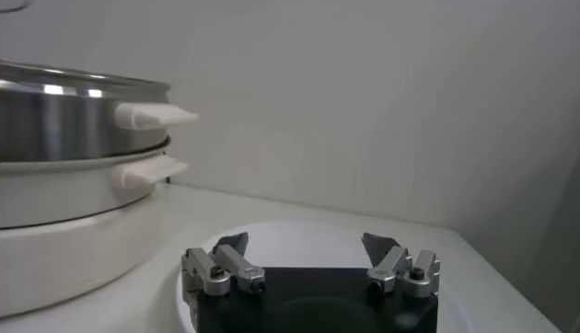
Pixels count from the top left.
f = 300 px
What's the z-distance of the steamer @ x=59, y=117 from the camera in centimeters? A rough figure will do. Answer in a sentence. It's 25 cm away.
What's the distance between the steamer @ x=59, y=117 and the surface at x=310, y=119 in centimeters? A rough figure will do. Tell me briefly. Close to 44 cm.
Estimate depth: the surface at x=334, y=235. I need it in centimeters. A rough figure will do. Tell me briefly. About 47 cm from the camera.
depth of the surface at x=332, y=244
I need it in centimeters. A rough figure will do. Answer in a sentence. The depth is 46 cm.
